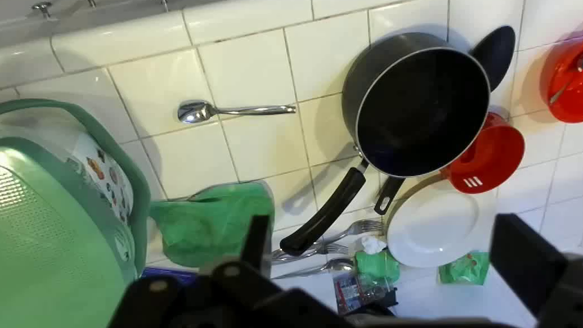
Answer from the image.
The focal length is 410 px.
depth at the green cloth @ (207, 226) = 66 cm
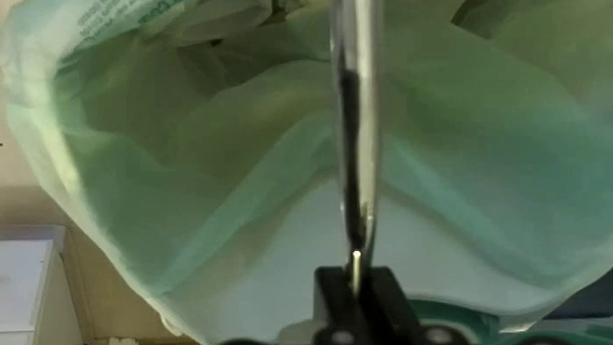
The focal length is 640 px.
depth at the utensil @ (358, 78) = 15 cm
